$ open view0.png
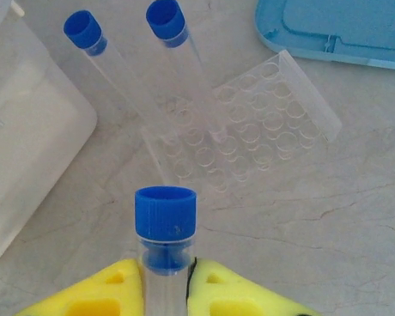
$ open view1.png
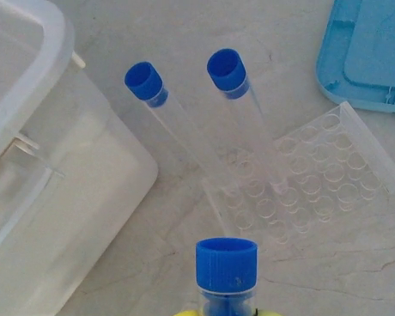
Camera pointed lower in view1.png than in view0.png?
No.
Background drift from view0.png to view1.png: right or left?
Right.
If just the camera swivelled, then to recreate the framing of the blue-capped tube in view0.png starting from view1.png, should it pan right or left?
Right.
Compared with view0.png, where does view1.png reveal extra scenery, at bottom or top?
Top.
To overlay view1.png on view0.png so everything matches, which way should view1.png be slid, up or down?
Up.
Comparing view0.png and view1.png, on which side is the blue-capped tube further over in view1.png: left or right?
Right.
